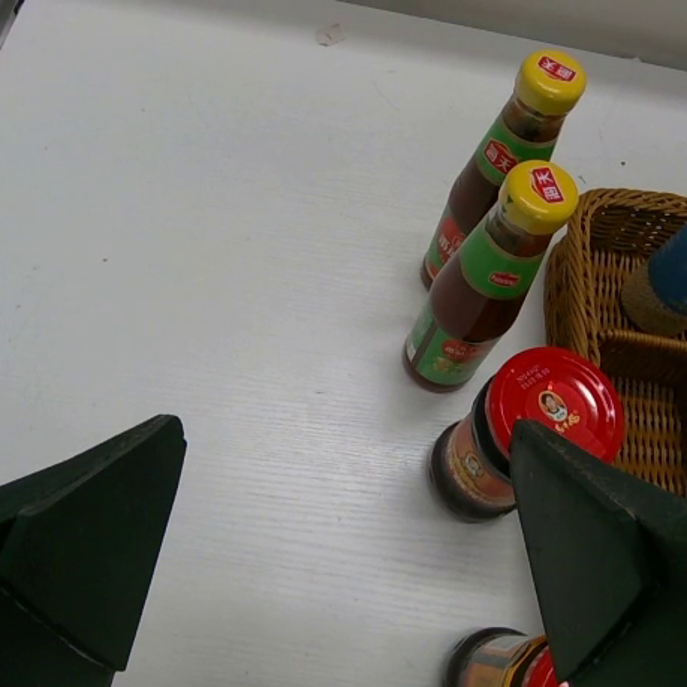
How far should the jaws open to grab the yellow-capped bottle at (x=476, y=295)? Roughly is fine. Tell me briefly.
41 millimeters or so.

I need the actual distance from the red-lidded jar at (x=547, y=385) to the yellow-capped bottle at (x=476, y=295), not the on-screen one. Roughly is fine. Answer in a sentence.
It's about 61 millimeters.

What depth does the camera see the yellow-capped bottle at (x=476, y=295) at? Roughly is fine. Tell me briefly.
Roughly 306 millimeters from the viewpoint.

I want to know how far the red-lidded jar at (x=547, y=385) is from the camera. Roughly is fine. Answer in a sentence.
It's about 277 millimeters away.

